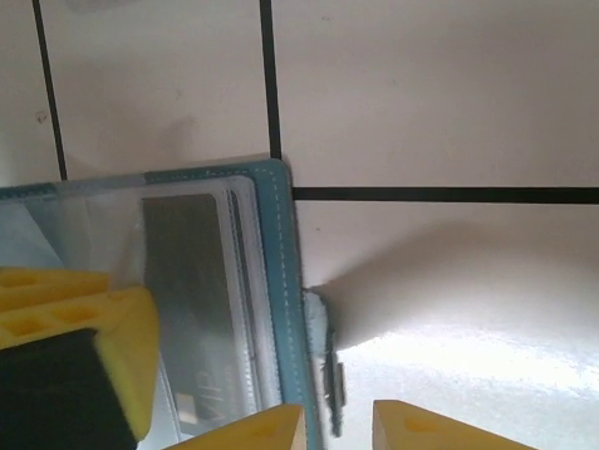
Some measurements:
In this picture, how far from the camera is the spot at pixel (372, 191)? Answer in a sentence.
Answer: The depth is 13.9 cm.
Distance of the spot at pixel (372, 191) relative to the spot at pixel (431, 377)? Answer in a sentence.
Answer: It's about 5.6 cm.
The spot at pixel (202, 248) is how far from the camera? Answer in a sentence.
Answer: That's 15.8 cm.
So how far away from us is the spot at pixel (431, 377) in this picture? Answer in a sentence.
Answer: That's 14.0 cm.
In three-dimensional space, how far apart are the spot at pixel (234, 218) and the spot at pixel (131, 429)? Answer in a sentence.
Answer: It comes to 6.4 cm.
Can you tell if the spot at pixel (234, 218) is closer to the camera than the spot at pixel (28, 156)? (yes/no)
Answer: Yes.
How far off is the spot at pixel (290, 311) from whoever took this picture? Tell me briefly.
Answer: About 15.3 cm from the camera.
